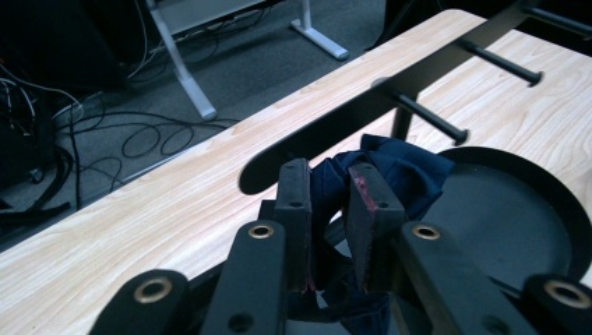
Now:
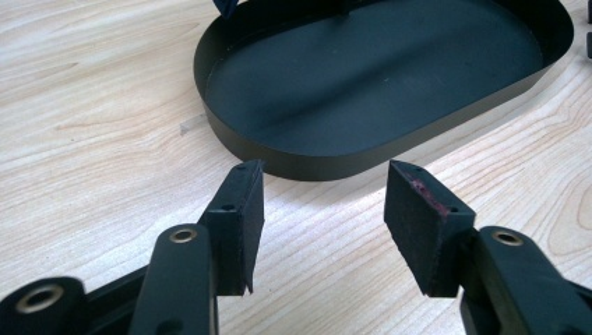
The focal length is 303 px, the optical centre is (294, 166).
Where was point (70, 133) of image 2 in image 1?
out of view
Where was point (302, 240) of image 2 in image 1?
out of view
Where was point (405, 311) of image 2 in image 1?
out of view
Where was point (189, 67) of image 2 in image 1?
hidden
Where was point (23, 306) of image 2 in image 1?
on the gripper
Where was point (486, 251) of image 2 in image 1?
on the gripper
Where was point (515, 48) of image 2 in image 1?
[541, 230]
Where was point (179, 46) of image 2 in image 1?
hidden
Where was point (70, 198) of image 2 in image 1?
out of view
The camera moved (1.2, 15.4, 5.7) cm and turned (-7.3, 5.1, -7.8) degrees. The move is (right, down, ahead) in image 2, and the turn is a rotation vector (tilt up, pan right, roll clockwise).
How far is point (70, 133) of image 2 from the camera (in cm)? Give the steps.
Match in image 1: out of view, so can't triangulate
Estimated depth ≈ 19.3 cm
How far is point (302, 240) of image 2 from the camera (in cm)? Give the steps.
Match in image 1: out of view, so can't triangulate
Estimated depth ≈ 16.6 cm
